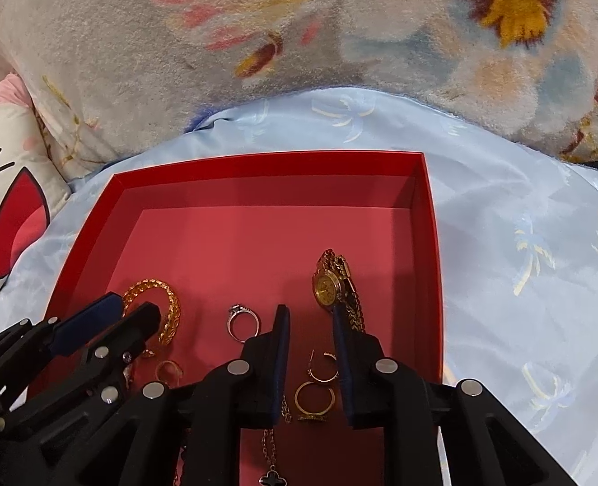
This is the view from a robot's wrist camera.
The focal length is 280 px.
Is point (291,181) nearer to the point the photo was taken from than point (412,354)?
No
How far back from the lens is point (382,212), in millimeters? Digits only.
178
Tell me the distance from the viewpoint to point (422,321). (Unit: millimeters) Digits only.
120
